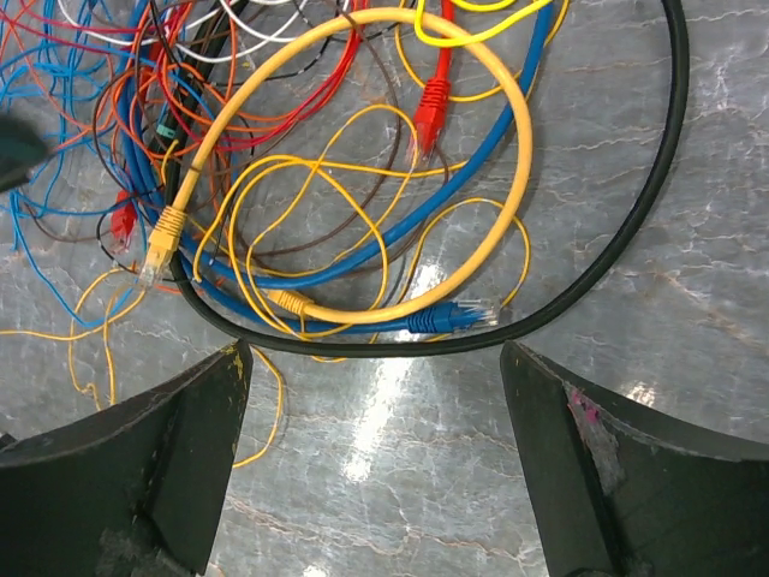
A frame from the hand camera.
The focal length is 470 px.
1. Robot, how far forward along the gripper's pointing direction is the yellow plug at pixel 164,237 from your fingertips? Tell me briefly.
Something like 10.5 cm.
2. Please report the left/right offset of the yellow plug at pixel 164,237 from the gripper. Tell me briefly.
11.5 cm left, more or less.
